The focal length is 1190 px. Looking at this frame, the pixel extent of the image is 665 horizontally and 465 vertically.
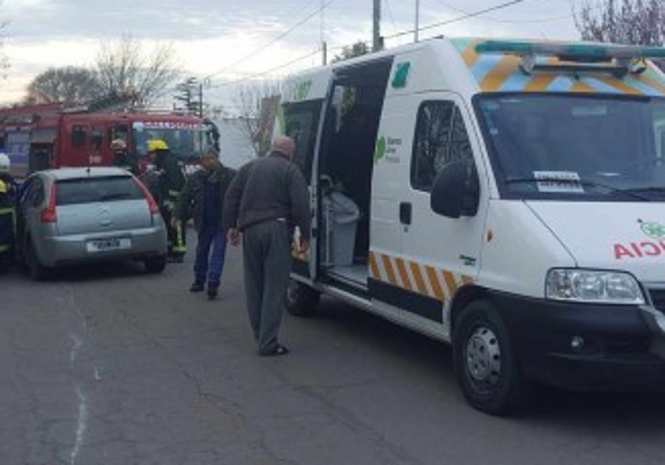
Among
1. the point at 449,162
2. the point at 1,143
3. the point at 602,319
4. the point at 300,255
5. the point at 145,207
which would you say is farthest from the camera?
the point at 1,143

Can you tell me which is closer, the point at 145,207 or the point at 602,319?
the point at 602,319

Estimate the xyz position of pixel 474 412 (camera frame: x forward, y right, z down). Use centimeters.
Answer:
(772, 90, 115)

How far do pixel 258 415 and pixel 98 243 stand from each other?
743 centimetres

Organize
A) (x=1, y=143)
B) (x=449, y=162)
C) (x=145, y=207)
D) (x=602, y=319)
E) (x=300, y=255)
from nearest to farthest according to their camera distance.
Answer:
(x=602, y=319)
(x=449, y=162)
(x=300, y=255)
(x=145, y=207)
(x=1, y=143)

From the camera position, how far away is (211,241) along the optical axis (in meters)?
13.6

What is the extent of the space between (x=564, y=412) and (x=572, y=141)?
5.80 ft

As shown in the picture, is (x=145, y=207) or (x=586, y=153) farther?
(x=145, y=207)

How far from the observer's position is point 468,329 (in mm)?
7837

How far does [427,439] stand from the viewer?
23.3 ft

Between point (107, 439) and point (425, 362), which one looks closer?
point (107, 439)

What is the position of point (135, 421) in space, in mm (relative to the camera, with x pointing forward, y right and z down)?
(7473, -1251, 1202)

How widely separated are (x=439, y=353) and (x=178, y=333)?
2.46 meters

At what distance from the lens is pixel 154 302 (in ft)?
42.2

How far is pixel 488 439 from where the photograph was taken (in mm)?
7104

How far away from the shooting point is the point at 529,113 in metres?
8.08

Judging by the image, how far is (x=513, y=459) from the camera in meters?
6.70

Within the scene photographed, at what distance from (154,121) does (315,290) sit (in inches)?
610

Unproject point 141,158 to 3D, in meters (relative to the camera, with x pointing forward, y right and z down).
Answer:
(24.57, -3.99, -1.56)

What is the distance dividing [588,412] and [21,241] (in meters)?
9.85

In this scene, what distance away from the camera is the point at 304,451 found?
6797 mm

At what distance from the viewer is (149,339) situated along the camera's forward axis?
1048 cm

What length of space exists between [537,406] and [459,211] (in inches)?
52.9
